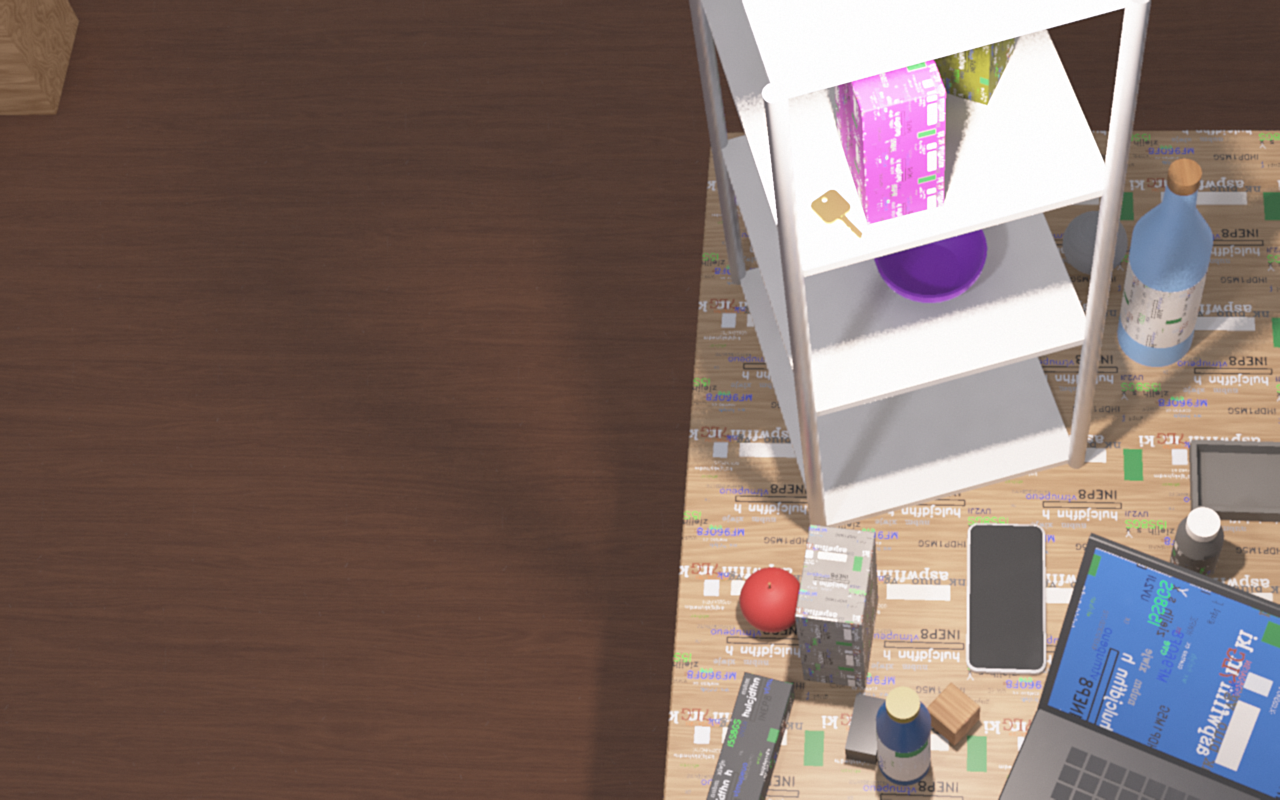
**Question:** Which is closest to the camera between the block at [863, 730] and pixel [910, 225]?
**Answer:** It's pixel [910, 225].

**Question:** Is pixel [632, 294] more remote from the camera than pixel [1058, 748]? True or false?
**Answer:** true

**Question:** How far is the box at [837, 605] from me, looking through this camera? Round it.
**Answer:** I'd say 7 feet.

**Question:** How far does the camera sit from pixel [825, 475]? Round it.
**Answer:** Somewhere near 7 feet.

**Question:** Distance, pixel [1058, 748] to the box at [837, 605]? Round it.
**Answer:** Somewhere around 1 foot.

